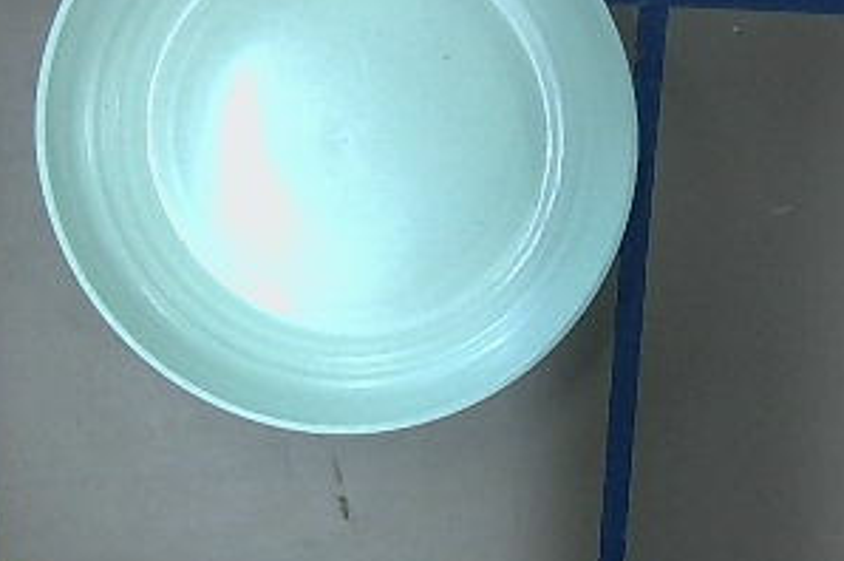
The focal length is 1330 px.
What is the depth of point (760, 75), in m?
0.46
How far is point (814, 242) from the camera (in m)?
0.47
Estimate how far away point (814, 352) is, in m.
0.48
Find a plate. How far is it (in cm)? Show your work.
Location: (335, 134)
Endpoints: (35, 134), (635, 134)
Size in the image = 635 − 35 = 600 px
Actual size ≈ 19.6 cm
Distance = focal length × actual size / size in the image = 1330 × 19.6 / 600 = 43.4 cm
